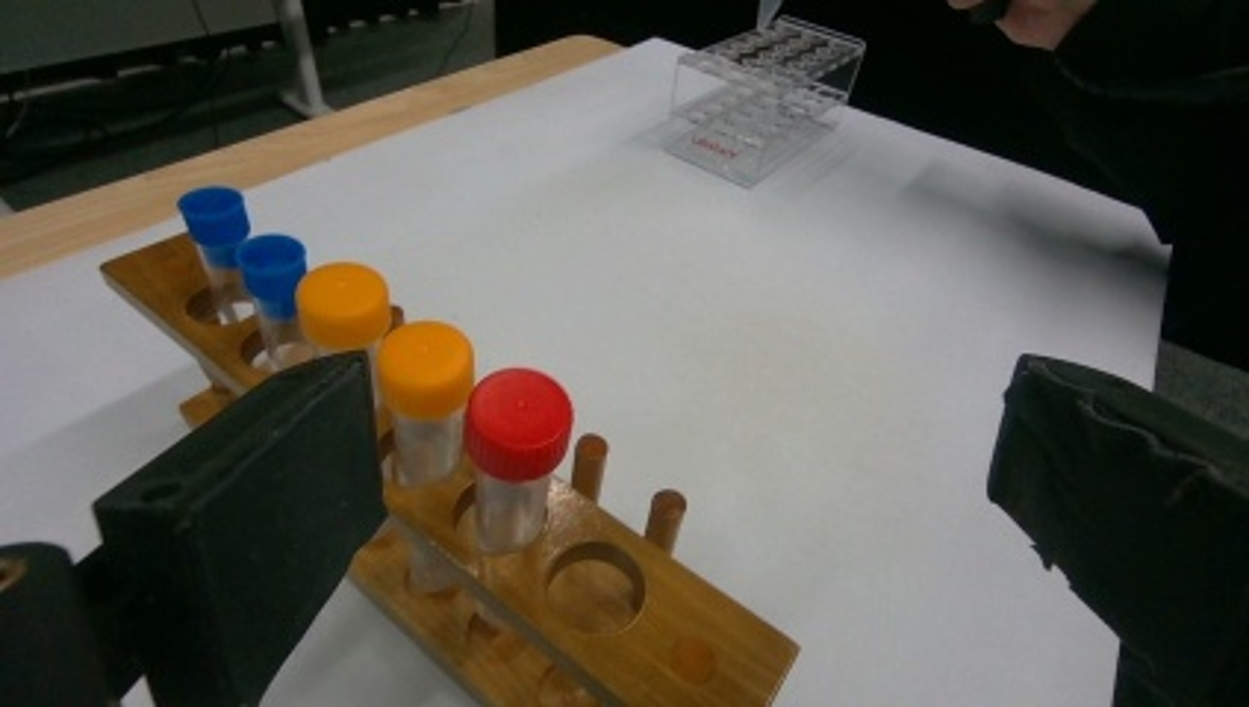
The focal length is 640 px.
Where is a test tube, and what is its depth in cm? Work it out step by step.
Position in the image: (210, 204)
Edges: (205, 189), (246, 302)
Size in the image = √((246 − 205)² + (302 − 189)²) = 120 px
Physical size ≈ 3.6 cm
Depth = focal length × physical size / size in the image = 640 × 3.6 / 120 = 19.2 cm
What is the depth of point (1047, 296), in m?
0.408
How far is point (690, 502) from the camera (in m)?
0.269
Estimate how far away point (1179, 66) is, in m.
0.358
